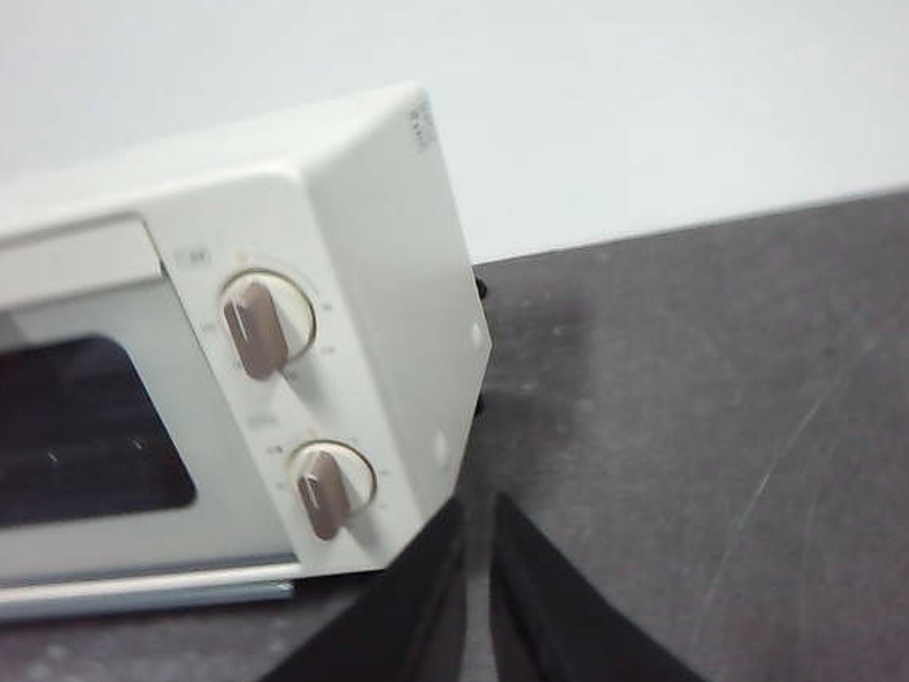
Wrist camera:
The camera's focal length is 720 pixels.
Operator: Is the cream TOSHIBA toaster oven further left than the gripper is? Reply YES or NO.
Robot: YES
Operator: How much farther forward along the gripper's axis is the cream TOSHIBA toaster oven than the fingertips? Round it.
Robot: To be level with the cream TOSHIBA toaster oven, the gripper must still advance 0.16m.
